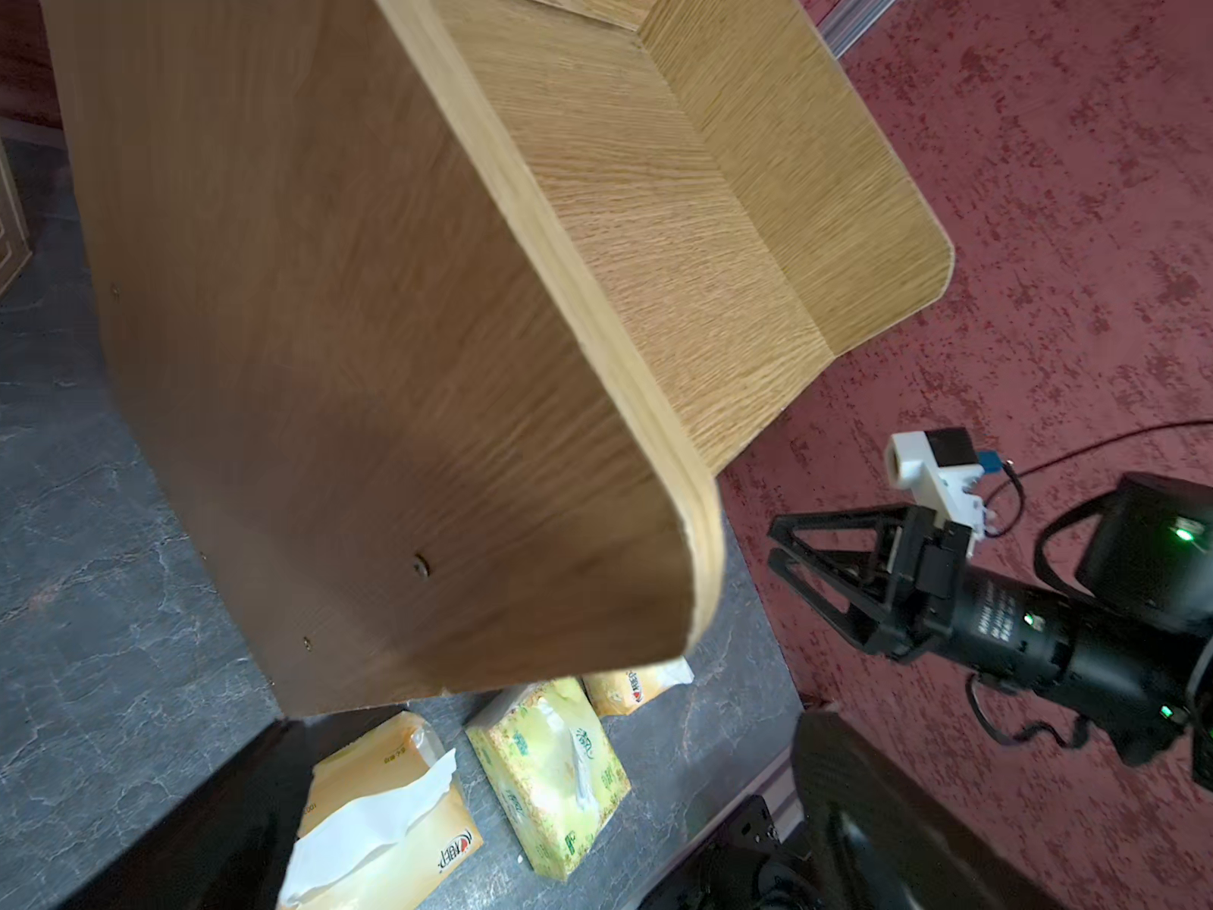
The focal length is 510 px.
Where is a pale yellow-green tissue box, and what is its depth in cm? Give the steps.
Location: (540, 744)
Edge pixels: (500, 802), (611, 747)
Size in pixels = √((611 − 500)² + (802 − 747)²) = 124 px
True size ≈ 10.1 cm
Distance = focal length × true size / size in pixels = 510 × 10.1 / 124 = 41.5 cm
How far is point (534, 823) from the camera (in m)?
0.397
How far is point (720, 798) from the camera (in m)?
0.556
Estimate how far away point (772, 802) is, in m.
0.594
